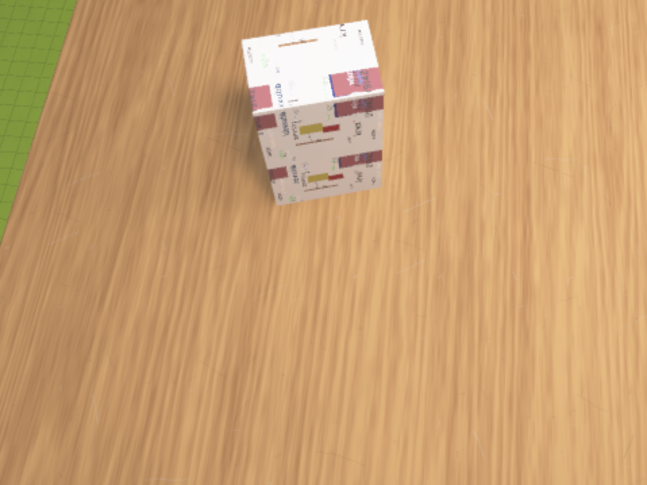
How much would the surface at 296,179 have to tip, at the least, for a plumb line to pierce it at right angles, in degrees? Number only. 90
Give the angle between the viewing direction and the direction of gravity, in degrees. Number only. 22
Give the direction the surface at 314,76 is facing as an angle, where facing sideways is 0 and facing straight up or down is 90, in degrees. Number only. 90
